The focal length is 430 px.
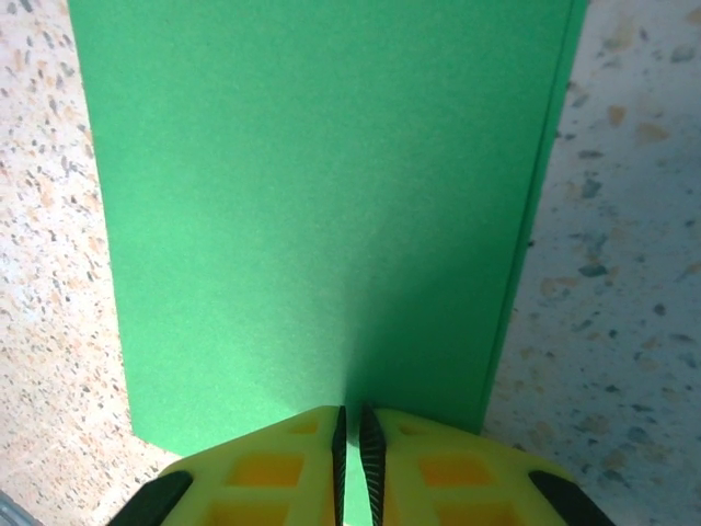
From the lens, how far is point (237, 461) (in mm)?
69

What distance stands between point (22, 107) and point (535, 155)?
4.96 inches

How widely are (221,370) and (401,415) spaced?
48 millimetres

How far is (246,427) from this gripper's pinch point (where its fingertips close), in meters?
0.03

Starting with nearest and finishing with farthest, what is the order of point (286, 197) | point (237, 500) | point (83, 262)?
point (237, 500), point (286, 197), point (83, 262)

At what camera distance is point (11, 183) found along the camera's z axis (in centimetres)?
12.7

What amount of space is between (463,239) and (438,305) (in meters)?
0.01

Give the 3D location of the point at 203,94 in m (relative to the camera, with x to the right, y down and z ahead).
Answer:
(-0.028, -0.032, 0.080)

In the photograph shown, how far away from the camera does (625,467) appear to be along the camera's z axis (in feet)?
0.22

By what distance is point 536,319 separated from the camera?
0.07 m

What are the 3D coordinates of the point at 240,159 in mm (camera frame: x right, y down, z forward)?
(-21, -20, 81)

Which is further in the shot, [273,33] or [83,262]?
[83,262]

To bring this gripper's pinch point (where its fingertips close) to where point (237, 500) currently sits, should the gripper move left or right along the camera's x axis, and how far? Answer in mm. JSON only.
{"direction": "left", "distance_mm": 17}

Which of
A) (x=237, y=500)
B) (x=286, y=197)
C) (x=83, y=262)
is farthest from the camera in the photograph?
(x=83, y=262)

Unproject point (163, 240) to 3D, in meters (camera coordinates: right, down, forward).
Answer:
(-0.044, -0.006, 0.099)

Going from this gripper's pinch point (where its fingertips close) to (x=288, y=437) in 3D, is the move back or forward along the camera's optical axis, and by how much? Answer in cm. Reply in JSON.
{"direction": "back", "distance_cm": 1.9}

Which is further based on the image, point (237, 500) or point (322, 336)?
point (322, 336)

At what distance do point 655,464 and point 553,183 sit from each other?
0.05 meters

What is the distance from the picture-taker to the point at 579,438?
7.0cm

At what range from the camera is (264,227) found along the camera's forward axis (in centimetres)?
8.4

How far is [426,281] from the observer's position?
72 mm

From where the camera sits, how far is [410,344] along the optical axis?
78mm

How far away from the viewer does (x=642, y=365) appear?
6.2 centimetres

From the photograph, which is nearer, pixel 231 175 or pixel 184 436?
pixel 231 175

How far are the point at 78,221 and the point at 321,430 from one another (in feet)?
0.30

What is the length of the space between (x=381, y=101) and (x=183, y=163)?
0.05 metres

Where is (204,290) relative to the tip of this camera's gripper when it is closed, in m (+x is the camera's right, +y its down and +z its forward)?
(-0.036, -0.029, 0.006)
